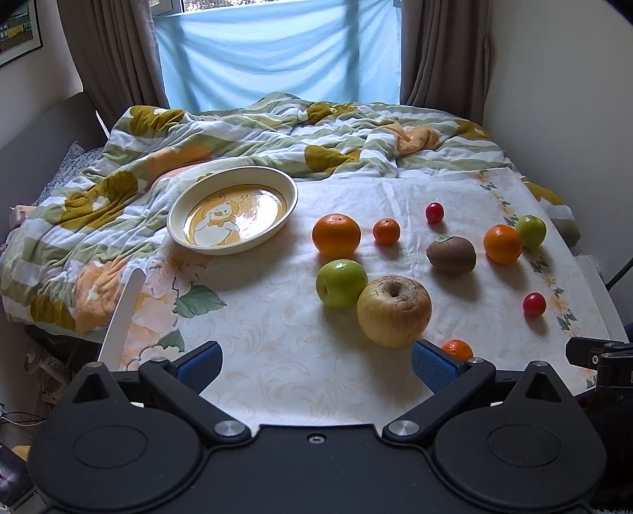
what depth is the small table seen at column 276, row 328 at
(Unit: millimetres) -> 306 millimetres.
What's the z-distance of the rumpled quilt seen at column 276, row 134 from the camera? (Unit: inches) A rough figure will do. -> 36 inches.
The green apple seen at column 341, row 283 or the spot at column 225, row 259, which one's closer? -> The green apple seen at column 341, row 283.
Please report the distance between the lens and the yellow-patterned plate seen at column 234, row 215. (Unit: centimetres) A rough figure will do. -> 42 centimetres.
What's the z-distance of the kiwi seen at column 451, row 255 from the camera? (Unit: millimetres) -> 318 millimetres.
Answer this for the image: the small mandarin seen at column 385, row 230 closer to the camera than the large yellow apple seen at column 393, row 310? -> No.
